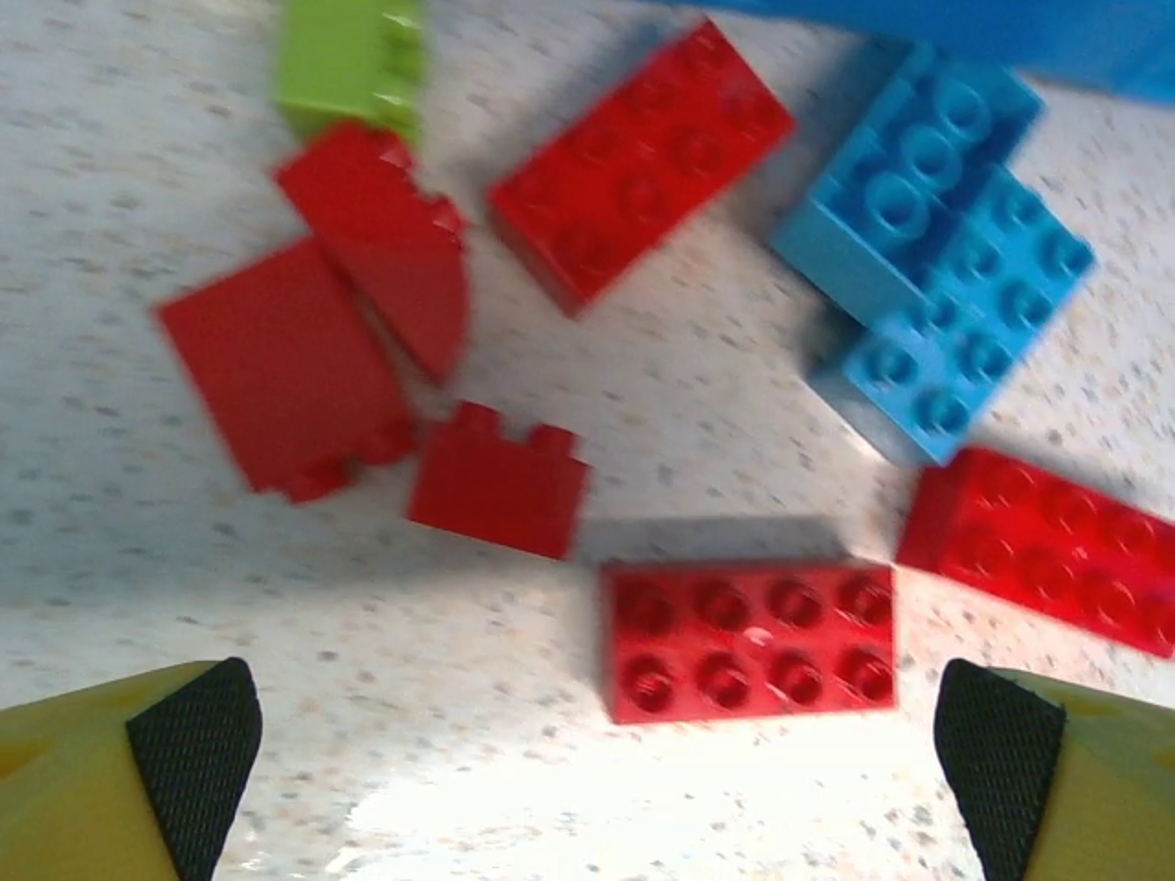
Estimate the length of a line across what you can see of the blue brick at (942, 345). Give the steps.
Physical size ≈ 6.6 cm
Endpoints: (865, 435), (1053, 216)
Size in pixels = √((1053 - 865)² + (435 - 216)²) = 289 px
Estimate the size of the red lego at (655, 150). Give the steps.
Physical size ≈ 6.5 cm
Endpoints: (523, 261), (751, 70)
Size in pixels = √((751 - 523)² + (261 - 70)²) = 297 px
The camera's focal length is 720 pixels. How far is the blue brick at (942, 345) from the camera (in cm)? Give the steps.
Distance = focal length · physical size / size in pixels = 720 · 6.6 / 289 = 16.4 cm
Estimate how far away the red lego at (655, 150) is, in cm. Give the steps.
Distance = focal length · physical size / size in pixels = 720 · 6.5 / 297 = 15.8 cm
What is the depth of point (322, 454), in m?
0.129
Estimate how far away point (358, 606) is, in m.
0.159
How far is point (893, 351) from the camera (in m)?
0.155
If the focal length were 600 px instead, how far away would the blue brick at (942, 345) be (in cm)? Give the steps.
Distance = focal length · physical size / size in pixels = 600 · 6.6 / 289 = 13.7 cm
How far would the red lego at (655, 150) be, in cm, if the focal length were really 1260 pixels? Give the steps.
Distance = focal length · physical size / size in pixels = 1260 · 6.5 / 297 = 27.6 cm
